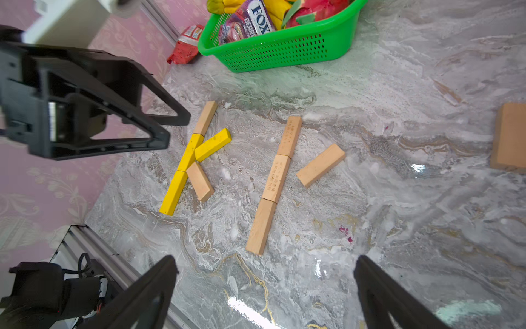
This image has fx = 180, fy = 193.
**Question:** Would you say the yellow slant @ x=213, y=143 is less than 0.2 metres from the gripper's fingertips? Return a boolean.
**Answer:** false

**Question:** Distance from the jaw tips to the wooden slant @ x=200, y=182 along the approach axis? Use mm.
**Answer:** 258 millimetres

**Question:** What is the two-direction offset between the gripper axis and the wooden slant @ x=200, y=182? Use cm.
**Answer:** 13.0 centimetres to the left and 11.7 centimetres down

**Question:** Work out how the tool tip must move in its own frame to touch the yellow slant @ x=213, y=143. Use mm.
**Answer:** 112 millimetres to the left, 62 millimetres down and 317 millimetres forward

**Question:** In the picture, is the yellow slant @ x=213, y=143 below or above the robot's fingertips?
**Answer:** above

